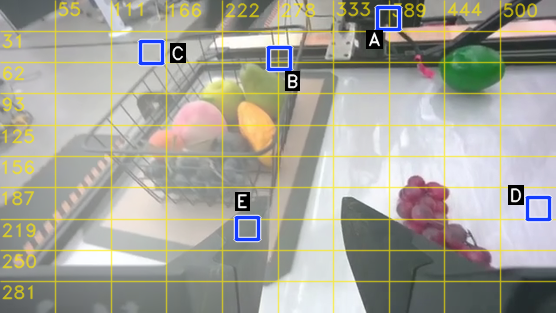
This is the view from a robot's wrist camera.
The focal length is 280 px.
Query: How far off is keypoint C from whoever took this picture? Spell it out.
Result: two hundred seventy-nine centimetres
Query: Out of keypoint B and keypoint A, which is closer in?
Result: keypoint A
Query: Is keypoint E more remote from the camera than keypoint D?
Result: no
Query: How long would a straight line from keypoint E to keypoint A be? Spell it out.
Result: fifty-one centimetres
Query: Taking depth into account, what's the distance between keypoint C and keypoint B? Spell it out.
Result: two hundred sixty-eight centimetres
